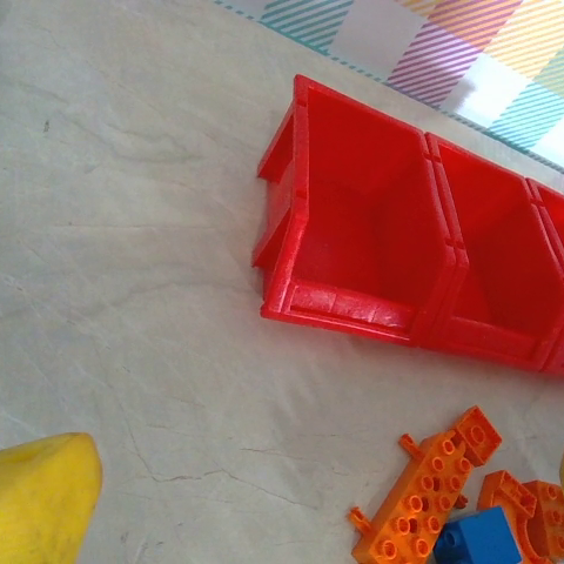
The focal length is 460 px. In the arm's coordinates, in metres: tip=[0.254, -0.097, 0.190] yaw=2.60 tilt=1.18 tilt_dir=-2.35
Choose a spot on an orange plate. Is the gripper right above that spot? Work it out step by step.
Orange plate: pixel (429, 494)
Where the gripper would land: (146, 559)
Gap right in the picture: about 0.154 m
Gap up in the picture: about 0.040 m
Picture right, in the arm's axes = (cos(yaw), sin(yaw)) = (cos(2.60), sin(2.60)) = (-0.857, 0.516)
Picture up, in the arm's axes = (-sin(yaw), cos(yaw)) = (-0.516, -0.857)
Move = gap right * picture right + gap up * picture up = 0.154 * (-0.857, 0.516) + 0.040 * (-0.516, -0.857) = (-0.153, 0.045) m
Goal = tip + move = (0.254, -0.097) + (-0.153, 0.045) = (0.101, -0.052) m
Length of the move = sqrt((-0.153)^2 + 0.045^2) = 0.159 m
Lined up (within 0.02 m)? 0.159 >= 0.02, so no
